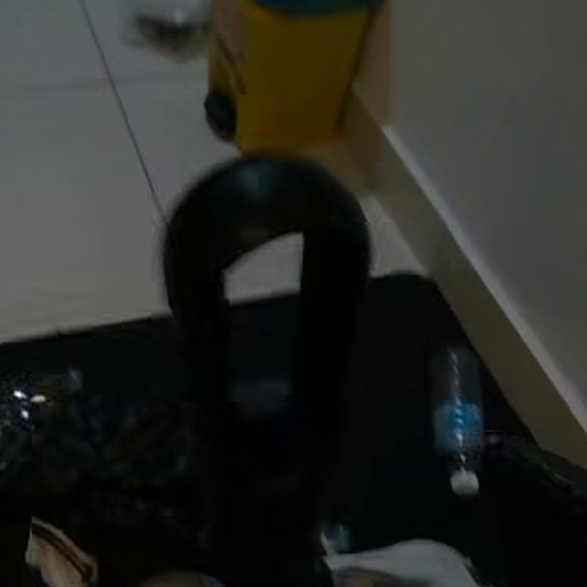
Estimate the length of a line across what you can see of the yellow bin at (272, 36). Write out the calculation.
Physical size: about 23.0 cm
Edges: (211, 35), (361, 38)
Apparent size = sqrt((361 - 211)^2 + (38 - 35)^2) = 150 px
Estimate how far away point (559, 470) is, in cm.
9.5
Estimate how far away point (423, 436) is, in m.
0.896
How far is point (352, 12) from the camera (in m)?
1.045
